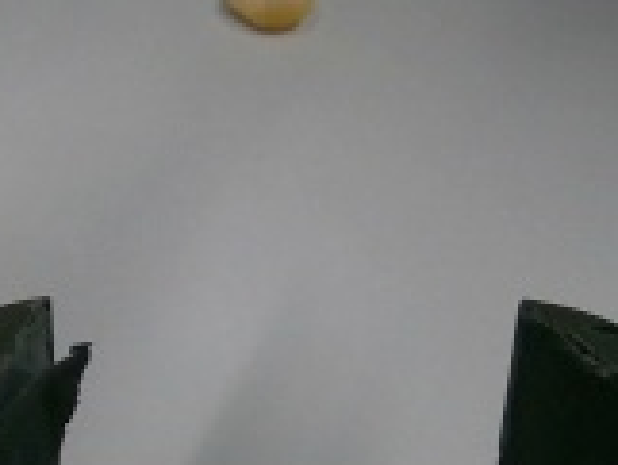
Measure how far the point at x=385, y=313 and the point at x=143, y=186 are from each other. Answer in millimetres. ~72 millimetres
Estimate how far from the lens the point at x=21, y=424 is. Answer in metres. ~0.079 metres
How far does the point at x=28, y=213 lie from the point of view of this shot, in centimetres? ~21.1 centimetres
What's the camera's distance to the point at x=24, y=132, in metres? ~0.226 metres
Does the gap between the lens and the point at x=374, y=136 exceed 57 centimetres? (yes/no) No
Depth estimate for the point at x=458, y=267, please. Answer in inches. ~8.9 inches
